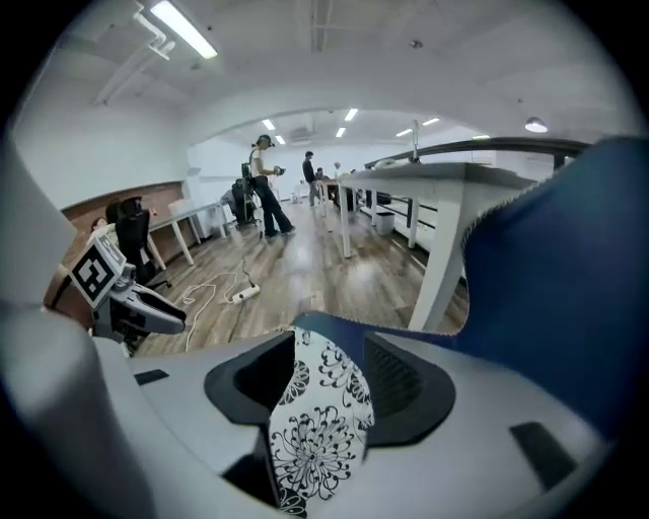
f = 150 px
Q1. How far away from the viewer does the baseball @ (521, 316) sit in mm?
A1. no baseball in view

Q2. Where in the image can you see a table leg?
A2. (441, 264)

